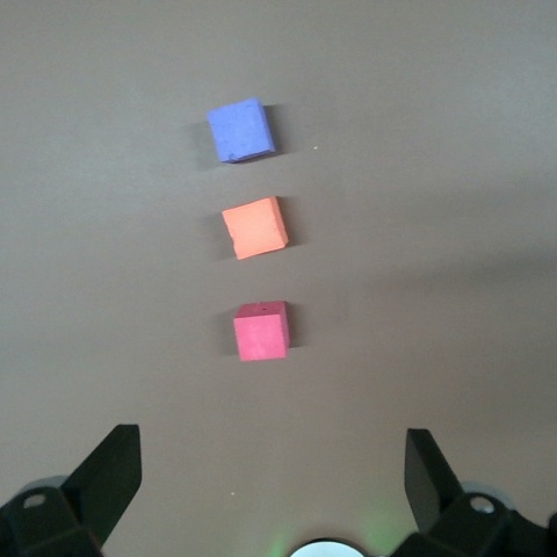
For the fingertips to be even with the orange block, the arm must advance 0.398 m.
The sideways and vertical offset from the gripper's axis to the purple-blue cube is 0.061 m to the left and 0.211 m up.
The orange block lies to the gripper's left.
